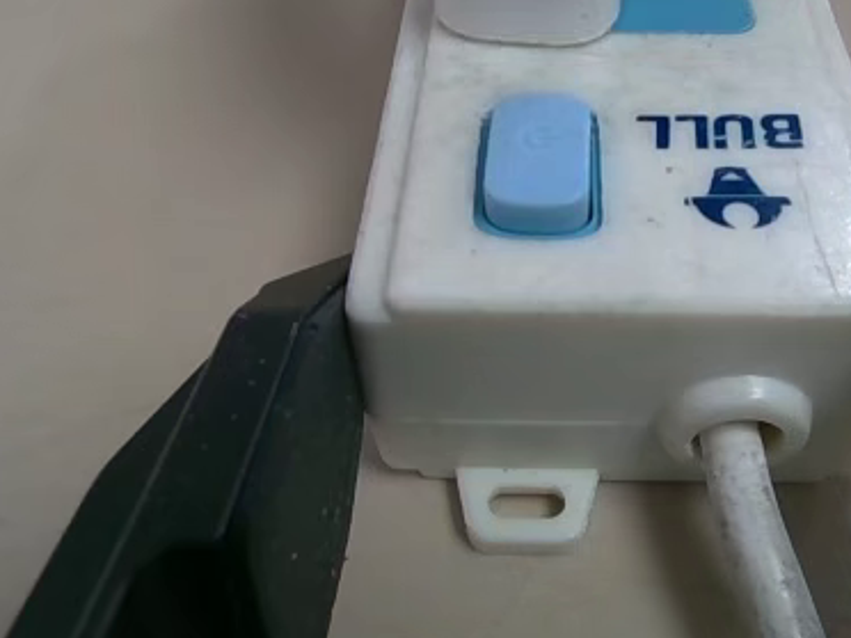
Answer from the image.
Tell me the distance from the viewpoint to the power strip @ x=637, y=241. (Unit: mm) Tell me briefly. 90 mm, roughly.
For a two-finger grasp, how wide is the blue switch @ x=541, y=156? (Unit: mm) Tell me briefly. About 12 mm across.
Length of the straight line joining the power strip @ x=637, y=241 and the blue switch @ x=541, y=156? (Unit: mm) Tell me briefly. That's roughly 13 mm.
